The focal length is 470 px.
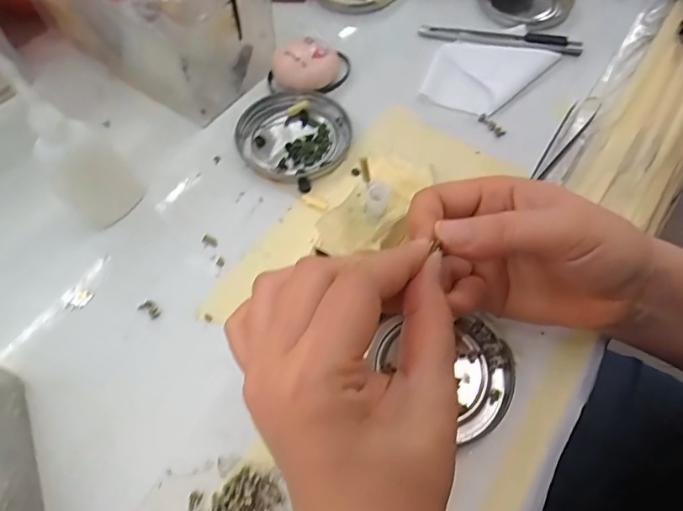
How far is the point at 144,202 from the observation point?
0.31 meters

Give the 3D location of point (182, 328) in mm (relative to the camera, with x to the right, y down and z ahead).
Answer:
(-91, 41, 268)

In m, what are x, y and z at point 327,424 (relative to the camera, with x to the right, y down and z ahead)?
(-0.004, 0.050, 0.140)

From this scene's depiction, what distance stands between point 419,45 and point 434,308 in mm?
280

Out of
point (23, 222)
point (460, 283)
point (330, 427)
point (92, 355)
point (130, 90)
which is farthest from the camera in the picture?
point (130, 90)

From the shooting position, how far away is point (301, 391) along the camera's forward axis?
142 mm

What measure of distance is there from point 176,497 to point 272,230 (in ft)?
0.51

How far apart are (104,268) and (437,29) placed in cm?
31.0

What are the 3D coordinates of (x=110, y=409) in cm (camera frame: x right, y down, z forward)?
(-12.2, 8.1, 24.9)

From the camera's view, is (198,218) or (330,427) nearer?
(330,427)

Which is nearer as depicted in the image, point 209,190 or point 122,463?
point 122,463

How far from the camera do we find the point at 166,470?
23.4 centimetres

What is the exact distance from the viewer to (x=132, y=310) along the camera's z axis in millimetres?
273

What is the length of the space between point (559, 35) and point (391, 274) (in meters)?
0.31

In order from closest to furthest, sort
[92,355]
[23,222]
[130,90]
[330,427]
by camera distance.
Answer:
[330,427]
[92,355]
[23,222]
[130,90]

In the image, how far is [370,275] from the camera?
162 mm

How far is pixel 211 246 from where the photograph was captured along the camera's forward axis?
294 millimetres

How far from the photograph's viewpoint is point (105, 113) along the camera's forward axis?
1.155 feet

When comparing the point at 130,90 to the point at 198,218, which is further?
the point at 130,90

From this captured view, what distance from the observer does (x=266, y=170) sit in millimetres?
321

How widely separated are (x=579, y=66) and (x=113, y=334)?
14.94 inches

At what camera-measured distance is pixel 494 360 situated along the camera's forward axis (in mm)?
254

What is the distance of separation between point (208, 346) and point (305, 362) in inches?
5.26
